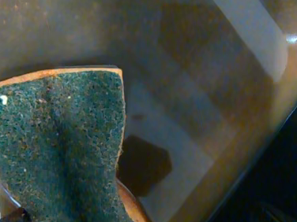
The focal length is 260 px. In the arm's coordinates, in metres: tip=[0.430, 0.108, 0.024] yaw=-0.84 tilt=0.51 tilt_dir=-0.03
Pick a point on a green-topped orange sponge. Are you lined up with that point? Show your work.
Green-topped orange sponge: pixel (61, 162)
Spot straight below the gripper: (125, 187)
Error right in the image ≈ -0.029 m
Error up in the image ≈ 0.021 m
Image right, in the arm's axes = (cos(yaw), sin(yaw)) = (cos(-0.84), sin(-0.84)) = (0.667, -0.745)
Image up, in the arm's axes = (-sin(yaw), cos(yaw)) = (0.745, 0.667)
Move = error right · image right + error up · image up = -0.029 · (0.667, -0.745) + 0.021 · (0.745, 0.667) = (-0.004, 0.036) m
Goal = tip + move = (0.430, 0.108) + (-0.004, 0.036) = (0.426, 0.144) m
Length of the move = √((-0.004)² + 0.036²) = 0.036 m
Lined up (within 0.02 m)? 0.036 ≥ 0.02, so no
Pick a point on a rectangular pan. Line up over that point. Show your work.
Rectangular pan: pixel (198, 131)
Spot straight below the gripper: (125, 187)
Error right in the image ≈ 0.039 m
Error up in the image ≈ 0.025 m
Image right, in the arm's axes = (cos(yaw), sin(yaw)) = (cos(-0.84), sin(-0.84)) = (0.667, -0.745)
Image up, in the arm's axes = (-sin(yaw), cos(yaw)) = (0.745, 0.667)
Move = error right · image right + error up · image up = 0.039 · (0.667, -0.745) + 0.025 · (0.745, 0.667) = (0.045, -0.012) m
Goal = tip + move = (0.430, 0.108) + (0.045, -0.012) = (0.475, 0.096) m
Length of the move = √(0.045² + (-0.012)²) = 0.047 m
Lined up before the move (within 0.02 m)? 0.047 ≥ 0.02, so no
